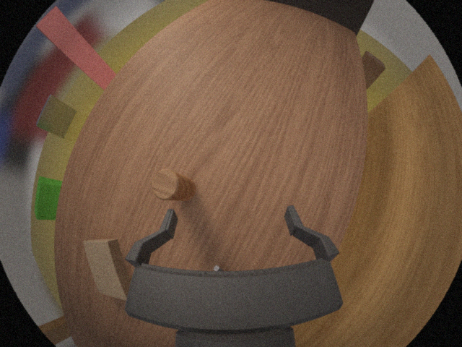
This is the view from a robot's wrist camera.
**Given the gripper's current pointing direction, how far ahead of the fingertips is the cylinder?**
Approximately 0.01 metres

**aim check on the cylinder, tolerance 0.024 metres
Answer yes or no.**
No

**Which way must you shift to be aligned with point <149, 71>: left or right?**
Left

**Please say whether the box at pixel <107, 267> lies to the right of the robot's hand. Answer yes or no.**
No

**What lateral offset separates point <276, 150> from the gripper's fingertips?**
Right: 0.06 metres

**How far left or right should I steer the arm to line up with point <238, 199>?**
Right: 0.01 metres

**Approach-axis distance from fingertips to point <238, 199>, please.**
Approximately 0.04 metres

